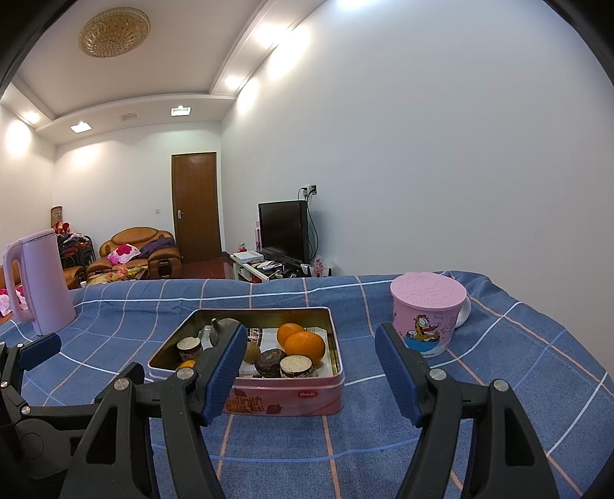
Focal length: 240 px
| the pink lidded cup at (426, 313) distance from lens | 0.238 m. |
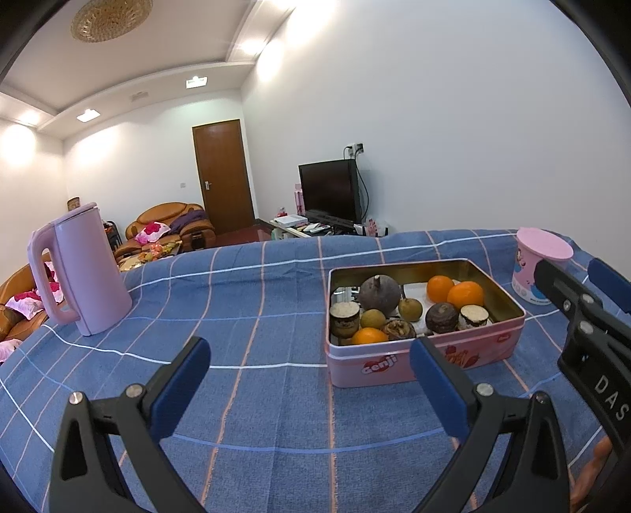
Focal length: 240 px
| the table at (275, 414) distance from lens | 0.172 m. |
